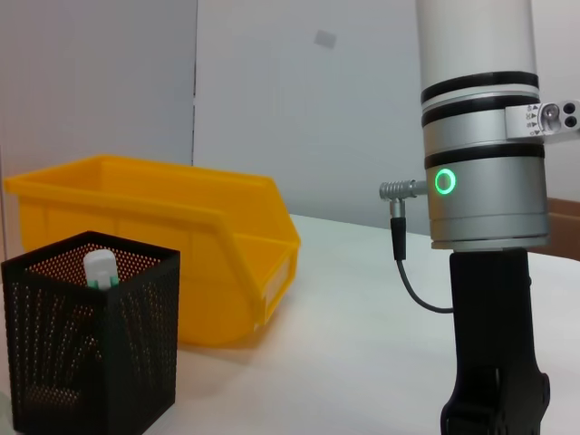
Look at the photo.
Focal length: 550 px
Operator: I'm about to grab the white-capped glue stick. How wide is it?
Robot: About 15 mm
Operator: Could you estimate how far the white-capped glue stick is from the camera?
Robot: About 281 mm
